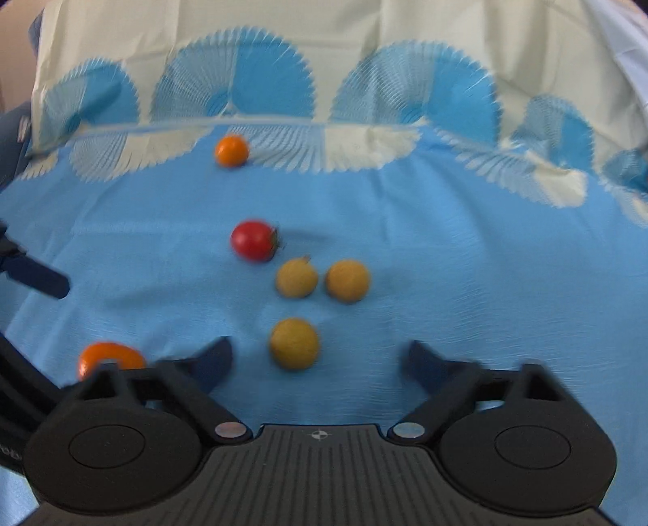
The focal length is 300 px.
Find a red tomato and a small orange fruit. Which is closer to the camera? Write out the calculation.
Red tomato: at (253, 241), depth ≈ 20.3 cm
Small orange fruit: at (231, 151), depth ≈ 29.9 cm
Compare the depths: 20.3 < 29.9
Closer: red tomato
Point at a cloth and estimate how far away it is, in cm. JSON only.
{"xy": [466, 263], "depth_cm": 20.8}
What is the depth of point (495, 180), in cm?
31.3
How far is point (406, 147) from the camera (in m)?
0.343
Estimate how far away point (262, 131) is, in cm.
38.4
